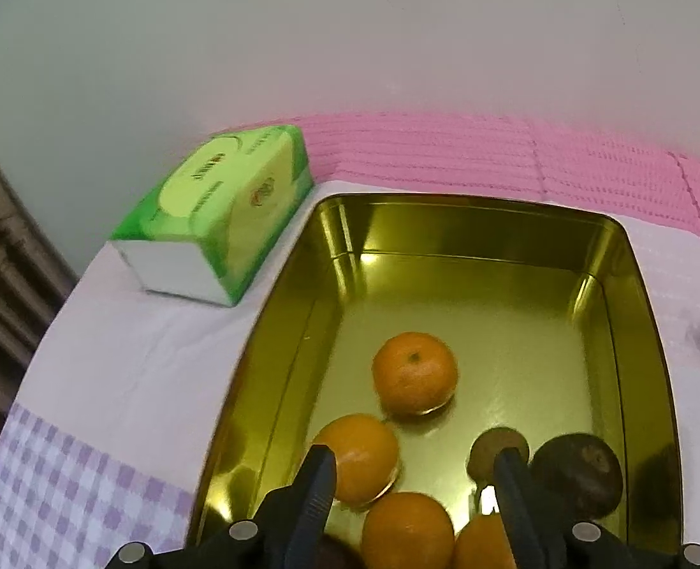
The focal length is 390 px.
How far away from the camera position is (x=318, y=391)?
0.194 meters

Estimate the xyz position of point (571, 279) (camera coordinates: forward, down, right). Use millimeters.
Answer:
(213, -7, 134)

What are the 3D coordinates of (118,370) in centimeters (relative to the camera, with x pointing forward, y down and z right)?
(23.4, 5.1, -16.3)

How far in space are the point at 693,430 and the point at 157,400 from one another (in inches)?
12.06

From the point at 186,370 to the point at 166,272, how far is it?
0.071 metres

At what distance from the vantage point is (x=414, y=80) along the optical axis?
0.366 metres

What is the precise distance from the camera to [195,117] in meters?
0.469

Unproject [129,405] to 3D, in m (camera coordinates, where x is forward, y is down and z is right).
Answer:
(0.213, 0.068, -0.144)

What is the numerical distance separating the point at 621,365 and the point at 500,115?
29.6cm

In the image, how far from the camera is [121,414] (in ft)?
0.686

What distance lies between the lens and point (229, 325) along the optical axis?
0.238m

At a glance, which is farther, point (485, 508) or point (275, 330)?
point (275, 330)

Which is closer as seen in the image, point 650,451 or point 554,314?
point 650,451

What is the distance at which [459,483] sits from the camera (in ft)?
0.493

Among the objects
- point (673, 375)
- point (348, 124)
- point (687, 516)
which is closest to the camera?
point (687, 516)

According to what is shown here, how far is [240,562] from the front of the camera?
0.062m

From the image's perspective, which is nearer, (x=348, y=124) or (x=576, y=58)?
(x=576, y=58)

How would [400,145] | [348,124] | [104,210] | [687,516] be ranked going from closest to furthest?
1. [687,516]
2. [400,145]
3. [348,124]
4. [104,210]

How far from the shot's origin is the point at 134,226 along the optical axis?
0.234 metres

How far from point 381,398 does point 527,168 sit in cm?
24.0

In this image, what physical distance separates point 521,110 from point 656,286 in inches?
9.31

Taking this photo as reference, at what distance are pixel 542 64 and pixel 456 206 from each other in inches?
9.14

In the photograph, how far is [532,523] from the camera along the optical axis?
0.216 feet
